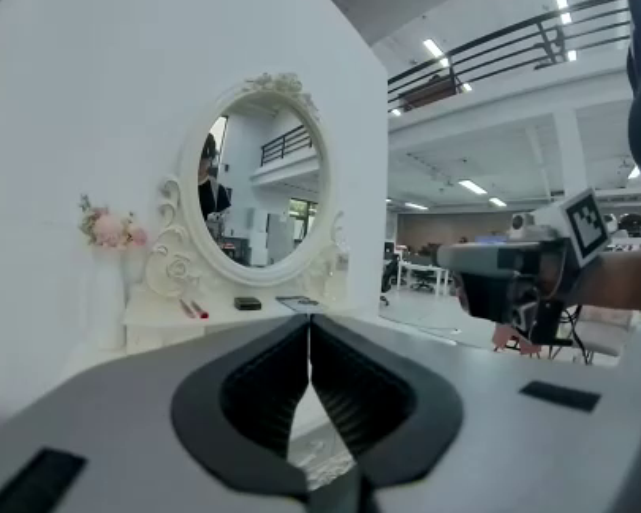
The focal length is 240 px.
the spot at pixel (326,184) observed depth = 84.6 centimeters
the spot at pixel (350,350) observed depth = 8.5 centimeters
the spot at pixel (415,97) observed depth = 298.7 centimeters
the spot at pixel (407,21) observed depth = 270.0 centimeters
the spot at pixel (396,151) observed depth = 334.4 centimeters
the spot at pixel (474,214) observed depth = 480.4 centimeters
